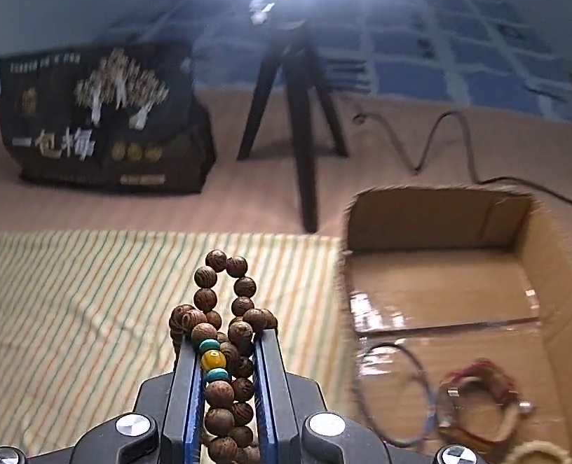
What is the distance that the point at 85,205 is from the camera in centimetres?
41.2

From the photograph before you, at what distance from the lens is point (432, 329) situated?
29.6 cm

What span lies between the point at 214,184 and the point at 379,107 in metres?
0.241

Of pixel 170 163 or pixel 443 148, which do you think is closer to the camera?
pixel 170 163

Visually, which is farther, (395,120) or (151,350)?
(395,120)

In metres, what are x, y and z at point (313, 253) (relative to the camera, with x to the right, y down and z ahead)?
(0.023, 0.018, 0.358)

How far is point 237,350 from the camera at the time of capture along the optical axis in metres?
0.108

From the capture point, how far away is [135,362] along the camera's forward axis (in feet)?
0.949

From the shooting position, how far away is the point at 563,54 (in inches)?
53.30

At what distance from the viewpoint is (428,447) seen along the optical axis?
23.8 centimetres

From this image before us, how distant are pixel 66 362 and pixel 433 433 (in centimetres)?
26.7

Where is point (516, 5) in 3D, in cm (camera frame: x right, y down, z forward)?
(88.5, -82.5, 127.8)

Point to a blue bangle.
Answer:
(399,396)

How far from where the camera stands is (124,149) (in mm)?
387

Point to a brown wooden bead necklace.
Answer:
(221,319)

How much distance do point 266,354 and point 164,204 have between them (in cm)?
33.6

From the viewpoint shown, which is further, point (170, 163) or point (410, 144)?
point (410, 144)

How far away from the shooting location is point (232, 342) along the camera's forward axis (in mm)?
109

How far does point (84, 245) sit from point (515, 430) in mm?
385

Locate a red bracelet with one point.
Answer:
(484, 396)
